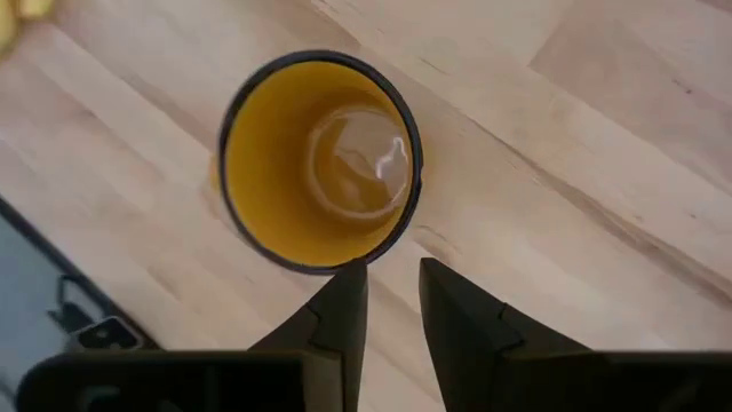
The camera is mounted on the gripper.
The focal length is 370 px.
depth check: point (710,173) beyond point (28,44)? True or false?
False
What's the camera's distance to point (328,302)?
0.076 metres
Estimate the true distance between point (328,302) and point (239,272).
0.269 metres
